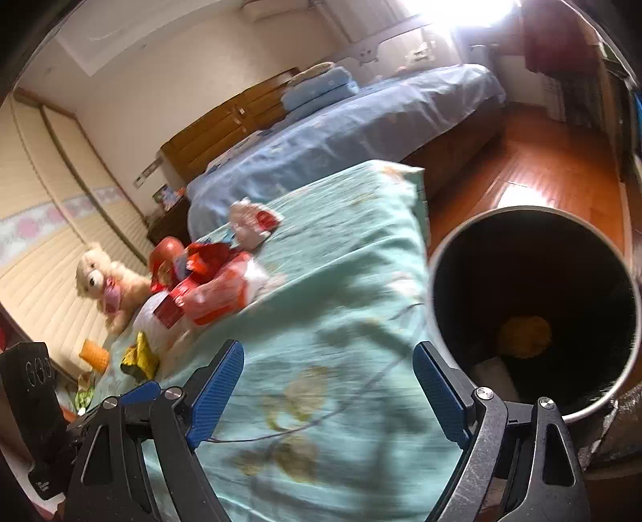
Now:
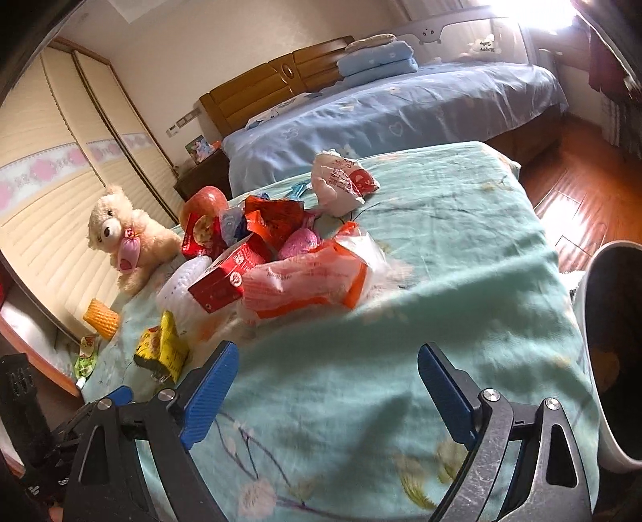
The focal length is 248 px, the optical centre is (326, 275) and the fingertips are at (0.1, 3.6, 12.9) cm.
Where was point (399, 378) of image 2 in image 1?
[266, 346]
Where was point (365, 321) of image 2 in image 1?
[248, 314]
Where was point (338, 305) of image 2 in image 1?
[237, 308]
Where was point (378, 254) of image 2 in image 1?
[258, 271]
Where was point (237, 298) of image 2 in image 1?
[182, 314]
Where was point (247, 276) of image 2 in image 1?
[185, 297]
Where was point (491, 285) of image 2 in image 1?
[326, 275]
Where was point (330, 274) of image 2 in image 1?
[226, 288]
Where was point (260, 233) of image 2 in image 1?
[199, 269]
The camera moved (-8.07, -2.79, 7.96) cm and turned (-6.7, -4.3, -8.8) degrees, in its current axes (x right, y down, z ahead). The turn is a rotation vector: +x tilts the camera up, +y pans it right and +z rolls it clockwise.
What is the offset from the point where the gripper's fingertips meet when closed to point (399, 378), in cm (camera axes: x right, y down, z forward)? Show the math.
Match in image 1: (266, 346)
Lens distortion: too large to triangulate
Estimated depth ~ 12.4 cm
Right of the camera ~ 4.0 cm
Down from the camera ~ 5.6 cm
From the fingertips = (right, down, depth) - fingertips = (4.0, 5.6, 12.4) - (0.1, 3.6, 12.9) = (3.9, 2.0, -0.5) cm
Would closing now pinch that exact spot? maybe
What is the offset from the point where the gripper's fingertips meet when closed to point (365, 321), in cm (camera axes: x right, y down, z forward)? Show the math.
Match in image 1: (248, 314)
Lens distortion: small
Corrected for the turn = (248, 314) rotated by (6.7, 4.3, 8.8) degrees = (266, 274)
Parallax in x = 266 - 365 = -99 px
Pixels from centre = 266 - 326 = -60 px
Depth = (focal length * move right - pixels from centre * move ahead) / parallax = (248 * (-8.07) - (-60) * 7.96) / (-99) = (-2001.36 - (-477.6)) / (-99) = -1523.76 / (-99) = 15.4 cm
Right of the camera = (x - centre x) * depth / focal length = (365 - 326) * 15.4 / 248 = 2.4 cm
Down from the camera = (y - centre y) * depth / focal length = (321 - 275) * 15.4 / 248 = 2.9 cm
From the fingertips = (right, down, depth) - fingertips = (2.4, 2.9, 15.4) - (0.1, 3.6, 12.9) = (2.3, -0.7, 2.5) cm
Would closing now pinch that exact spot? no
